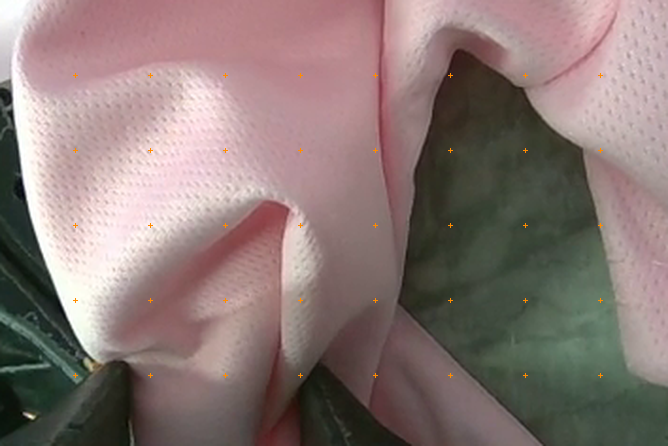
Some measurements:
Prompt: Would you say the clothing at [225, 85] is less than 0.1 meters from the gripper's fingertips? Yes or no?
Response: yes

